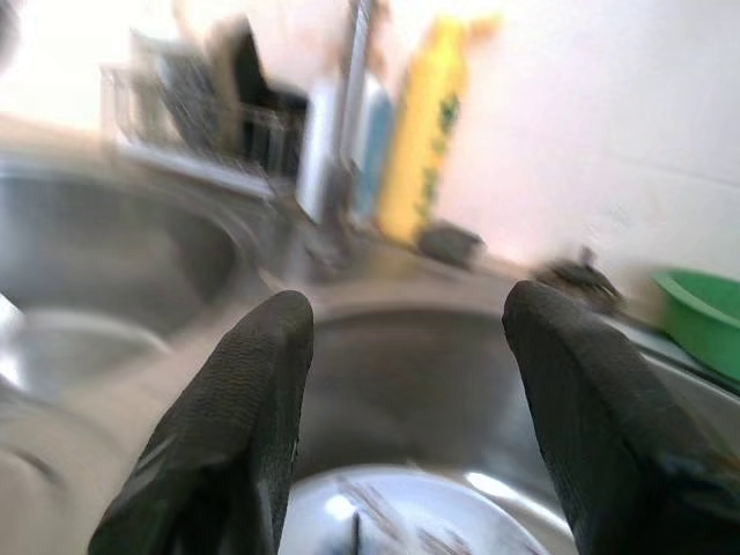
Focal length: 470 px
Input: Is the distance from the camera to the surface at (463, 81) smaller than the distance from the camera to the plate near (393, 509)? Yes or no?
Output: No.
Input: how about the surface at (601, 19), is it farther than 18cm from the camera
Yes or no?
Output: Yes.
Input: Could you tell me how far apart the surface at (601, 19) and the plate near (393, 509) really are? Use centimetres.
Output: 40.1cm.
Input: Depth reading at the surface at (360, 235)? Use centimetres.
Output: 43.2cm.
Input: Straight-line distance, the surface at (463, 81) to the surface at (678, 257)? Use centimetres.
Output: 24.4cm.
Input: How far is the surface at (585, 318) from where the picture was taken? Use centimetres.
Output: 8.0cm.
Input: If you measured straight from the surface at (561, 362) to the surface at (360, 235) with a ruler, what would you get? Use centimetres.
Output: 36.4cm.
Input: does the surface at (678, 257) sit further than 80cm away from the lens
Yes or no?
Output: No.
